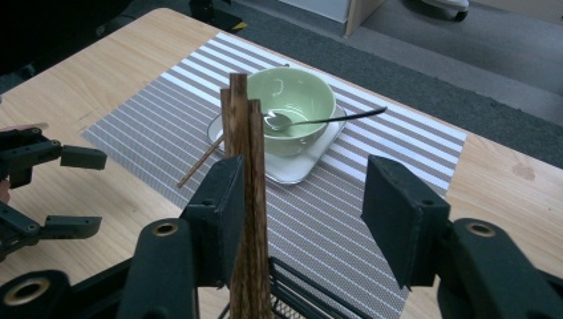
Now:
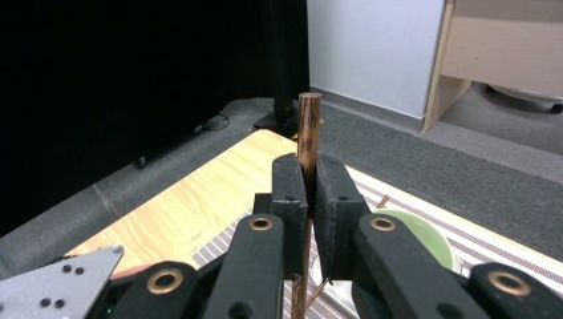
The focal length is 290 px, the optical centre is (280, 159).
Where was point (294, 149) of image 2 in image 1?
[197, 27]
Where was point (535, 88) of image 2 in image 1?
out of view
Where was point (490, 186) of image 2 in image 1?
[398, 87]
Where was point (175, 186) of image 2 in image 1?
[55, 68]
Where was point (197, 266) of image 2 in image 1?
[87, 143]
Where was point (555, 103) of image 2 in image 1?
[459, 10]
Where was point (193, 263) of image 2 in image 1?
[82, 141]
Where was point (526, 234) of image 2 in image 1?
hidden
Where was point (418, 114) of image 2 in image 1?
[341, 18]
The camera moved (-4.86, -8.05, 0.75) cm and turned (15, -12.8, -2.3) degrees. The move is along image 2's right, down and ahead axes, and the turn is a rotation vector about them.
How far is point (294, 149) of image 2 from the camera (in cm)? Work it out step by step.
In image 1: (197, 27)
Lens distortion: small
Without the rotation = (197, 27) rotated by (-15, 12.8, 2.3) degrees = (271, 112)
Parallax in y = 112 - 149 = -37 px
Pixels from centre = 112 - 159 = -47 px
Depth = (focal length * move down - pixels from centre * move ahead) / parallax = (290 * (-8.05) - (-47) * 0.75) / (-37) = (-2334.5 - (-35.25)) / (-37) = -2299.25 / (-37) = 62.1 cm
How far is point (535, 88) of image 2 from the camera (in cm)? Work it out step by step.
In image 1: out of view, so can't triangulate
Estimated depth: about 111.3 cm
